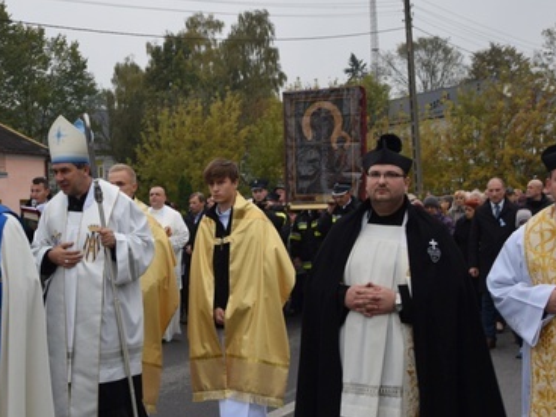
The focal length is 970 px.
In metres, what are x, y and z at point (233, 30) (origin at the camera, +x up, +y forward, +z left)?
(11.64, 63.40, 2.92)

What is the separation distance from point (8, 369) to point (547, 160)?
9.39 ft

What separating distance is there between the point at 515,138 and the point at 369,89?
75.7 feet

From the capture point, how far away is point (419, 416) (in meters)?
4.68

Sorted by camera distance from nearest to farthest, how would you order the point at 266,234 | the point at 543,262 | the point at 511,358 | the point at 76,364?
1. the point at 543,262
2. the point at 76,364
3. the point at 266,234
4. the point at 511,358

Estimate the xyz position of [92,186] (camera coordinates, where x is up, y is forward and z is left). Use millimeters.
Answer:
(141, 6209, 1191)

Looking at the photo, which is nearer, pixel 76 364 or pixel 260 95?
pixel 76 364

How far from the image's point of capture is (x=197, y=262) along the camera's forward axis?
7.09m

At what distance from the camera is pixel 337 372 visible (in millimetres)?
4855

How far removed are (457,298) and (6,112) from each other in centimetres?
4882

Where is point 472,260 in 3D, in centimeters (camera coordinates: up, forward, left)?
(-64, 1223, -239)

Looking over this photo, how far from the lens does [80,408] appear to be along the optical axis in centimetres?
584

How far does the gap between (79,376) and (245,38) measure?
58452mm

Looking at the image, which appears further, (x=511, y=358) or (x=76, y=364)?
(x=511, y=358)

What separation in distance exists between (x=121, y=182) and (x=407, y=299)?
4682 millimetres

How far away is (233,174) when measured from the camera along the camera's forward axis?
7.11 m

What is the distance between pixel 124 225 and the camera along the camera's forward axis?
635 centimetres

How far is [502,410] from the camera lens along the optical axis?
477cm

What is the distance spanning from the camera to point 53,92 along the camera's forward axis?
52.6m

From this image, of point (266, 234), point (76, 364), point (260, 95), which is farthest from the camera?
point (260, 95)

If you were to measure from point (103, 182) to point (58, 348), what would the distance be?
122 cm

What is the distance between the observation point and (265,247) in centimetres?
696
